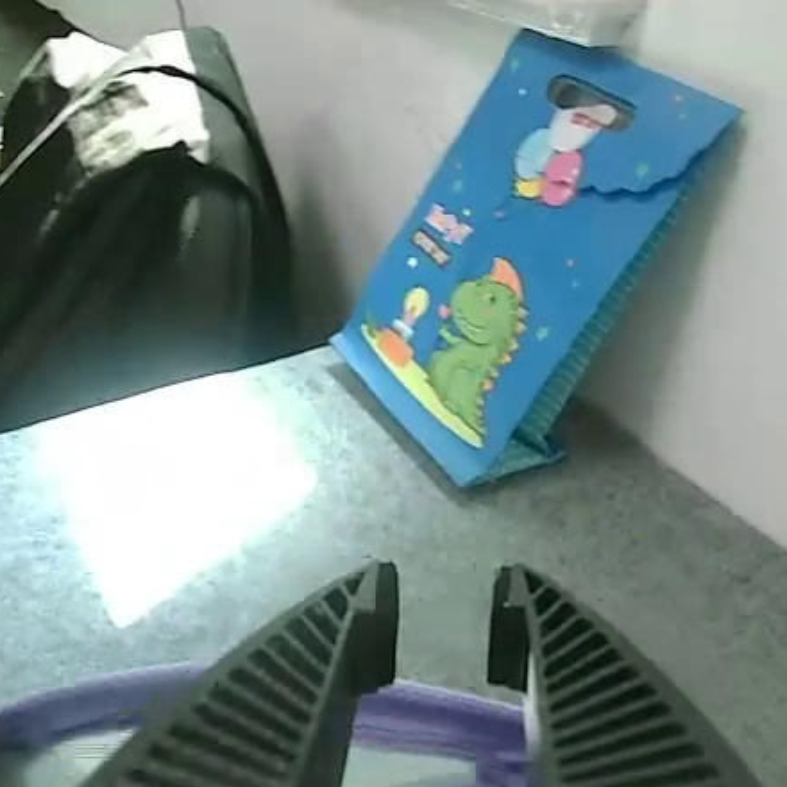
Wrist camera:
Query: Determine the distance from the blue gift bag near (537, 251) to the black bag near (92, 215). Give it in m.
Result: 0.412 m
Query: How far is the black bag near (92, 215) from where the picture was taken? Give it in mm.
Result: 687 mm
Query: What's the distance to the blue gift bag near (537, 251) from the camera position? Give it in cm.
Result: 50.2 cm
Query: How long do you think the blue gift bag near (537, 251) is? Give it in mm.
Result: 268 mm
